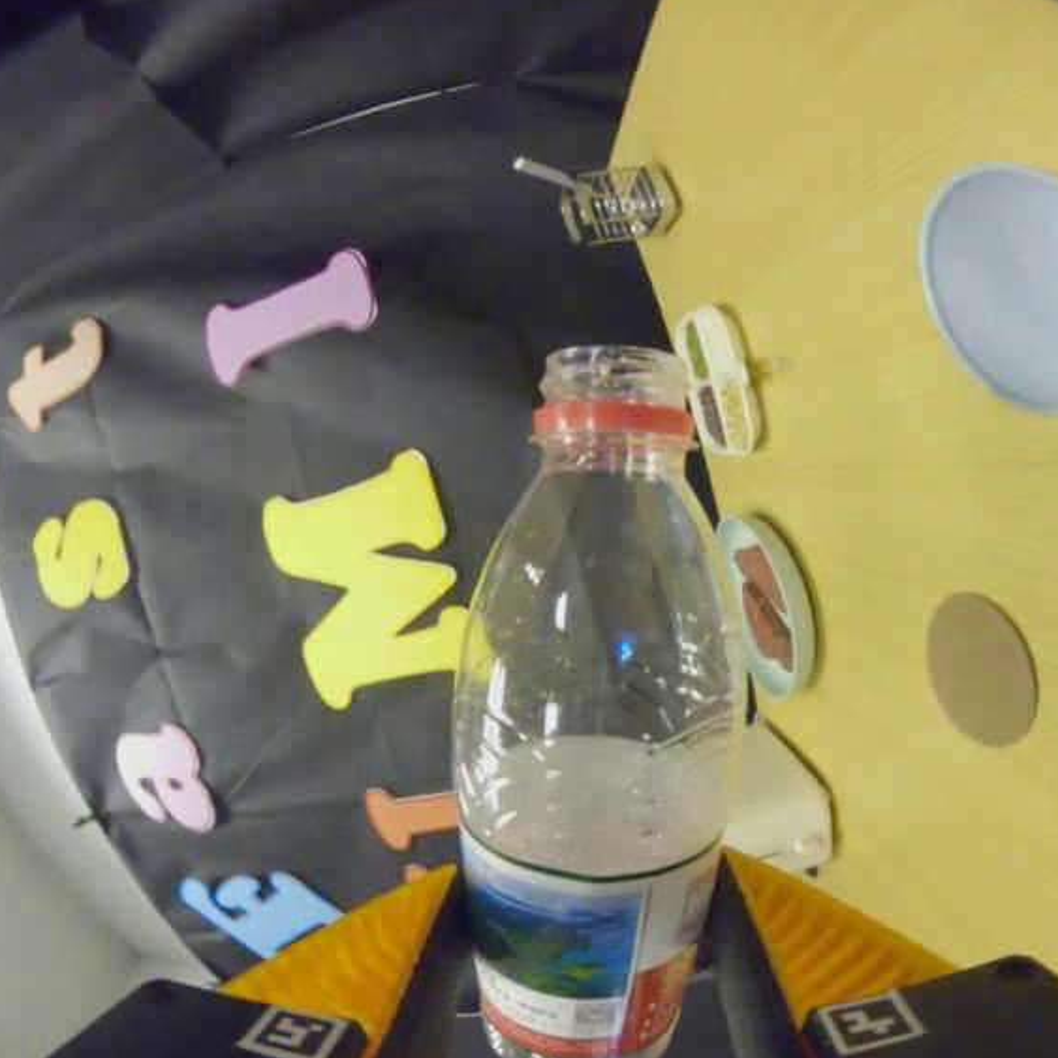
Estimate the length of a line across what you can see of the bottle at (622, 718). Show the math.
Actual size ≈ 5.3 cm
Opposite edges: (453, 700), (733, 731)
Apparent size = √((733 − 453)² + (731 − 700)²) = 282 px
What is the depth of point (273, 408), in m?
0.811
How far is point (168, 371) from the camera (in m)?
0.795
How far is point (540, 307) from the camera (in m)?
0.764
